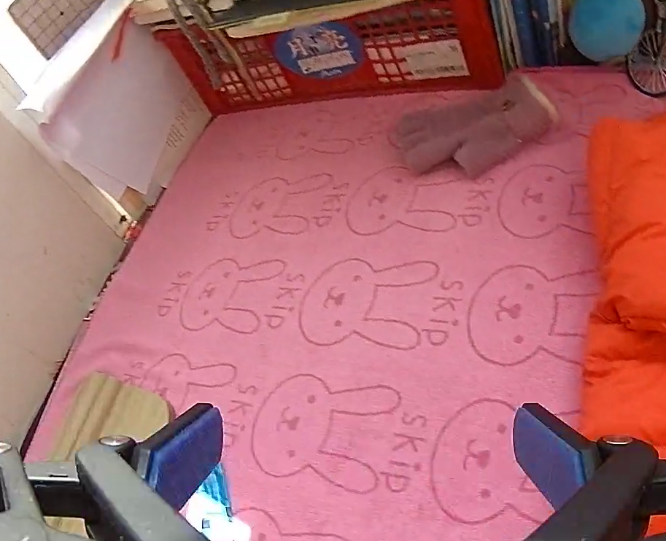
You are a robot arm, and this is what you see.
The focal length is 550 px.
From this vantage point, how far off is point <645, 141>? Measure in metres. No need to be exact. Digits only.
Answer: 0.31
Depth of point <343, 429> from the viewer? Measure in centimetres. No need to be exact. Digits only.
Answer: 35
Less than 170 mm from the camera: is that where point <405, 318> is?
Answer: No.
